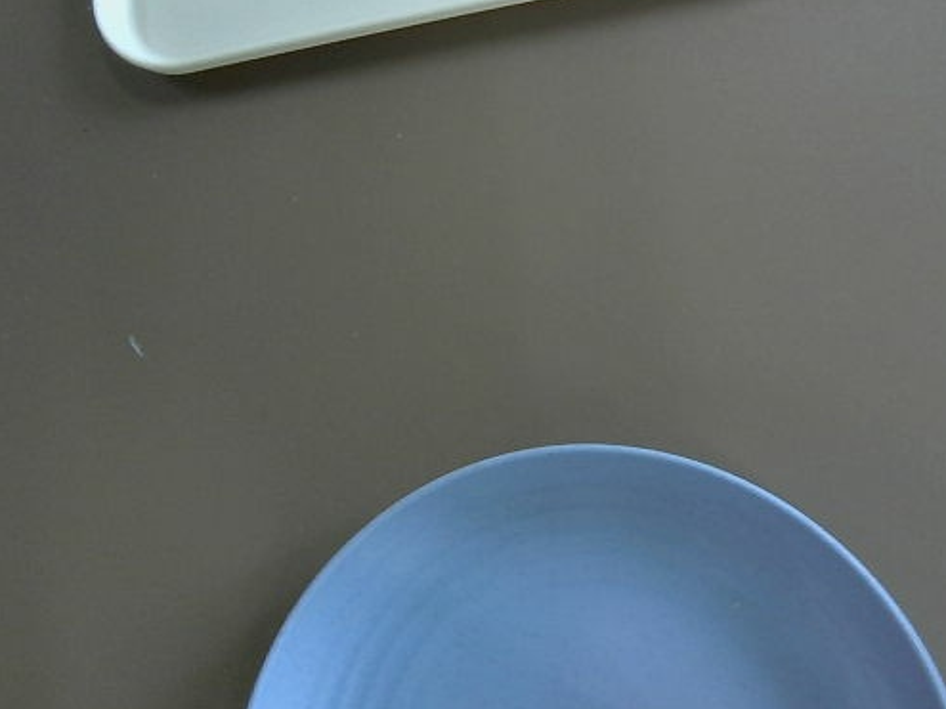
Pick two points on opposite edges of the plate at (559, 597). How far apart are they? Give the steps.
Real size ≈ 18.1 cm
Edges: (293, 609), (899, 609)
Size in the image = 899 - 293 = 606 px
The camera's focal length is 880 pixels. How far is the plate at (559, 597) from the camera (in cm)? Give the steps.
Depth = focal length · real size / size in the image = 880 · 18.1 / 606 = 26.3 cm
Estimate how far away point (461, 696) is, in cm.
28.7
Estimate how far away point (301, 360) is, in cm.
32.1
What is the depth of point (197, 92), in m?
0.343
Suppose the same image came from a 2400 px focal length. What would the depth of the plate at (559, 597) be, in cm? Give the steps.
Depth = focal length · real size / size in the image = 2400 · 18.1 / 606 = 71.7 cm
